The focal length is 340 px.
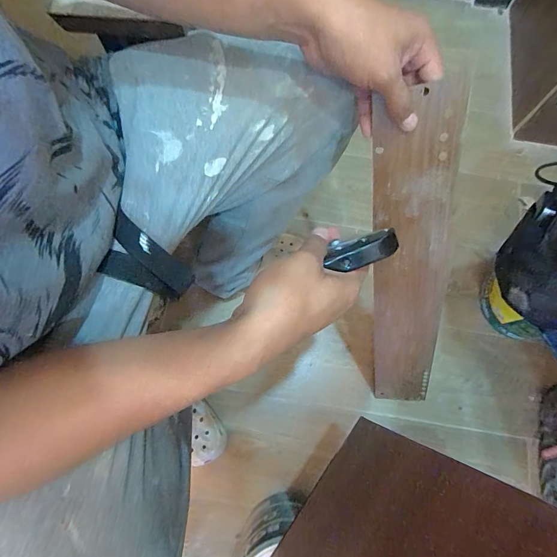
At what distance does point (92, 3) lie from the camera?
1.235 feet

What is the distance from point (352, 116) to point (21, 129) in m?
0.322

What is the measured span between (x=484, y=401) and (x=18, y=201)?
33.93 inches

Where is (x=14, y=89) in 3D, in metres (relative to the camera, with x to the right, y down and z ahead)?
(-0.161, -0.115, 0.210)

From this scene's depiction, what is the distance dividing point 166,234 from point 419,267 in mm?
315

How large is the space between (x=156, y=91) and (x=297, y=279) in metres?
0.271

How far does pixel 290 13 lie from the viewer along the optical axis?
26.9 centimetres

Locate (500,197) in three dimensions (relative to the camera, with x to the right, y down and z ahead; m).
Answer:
(0.559, -0.204, 0.869)

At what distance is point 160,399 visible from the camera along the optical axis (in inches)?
9.29

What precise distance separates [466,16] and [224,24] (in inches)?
43.54

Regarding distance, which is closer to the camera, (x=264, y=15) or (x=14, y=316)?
(x=14, y=316)

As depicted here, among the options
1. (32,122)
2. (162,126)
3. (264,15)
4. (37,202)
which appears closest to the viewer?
(32,122)

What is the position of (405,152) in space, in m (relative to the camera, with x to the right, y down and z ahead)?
(0.133, -0.131, 0.360)

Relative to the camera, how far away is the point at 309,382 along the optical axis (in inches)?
28.98

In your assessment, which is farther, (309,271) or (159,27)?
(159,27)

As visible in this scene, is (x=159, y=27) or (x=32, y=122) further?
(x=159, y=27)

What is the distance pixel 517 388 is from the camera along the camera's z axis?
745 mm

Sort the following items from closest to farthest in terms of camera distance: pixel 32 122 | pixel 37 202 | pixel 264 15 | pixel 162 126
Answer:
pixel 32 122
pixel 37 202
pixel 264 15
pixel 162 126

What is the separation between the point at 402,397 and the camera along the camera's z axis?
2.299 ft

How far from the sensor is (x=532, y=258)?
481 mm

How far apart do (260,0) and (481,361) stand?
0.784 meters

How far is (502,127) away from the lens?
0.930 meters

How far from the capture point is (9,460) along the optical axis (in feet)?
0.744
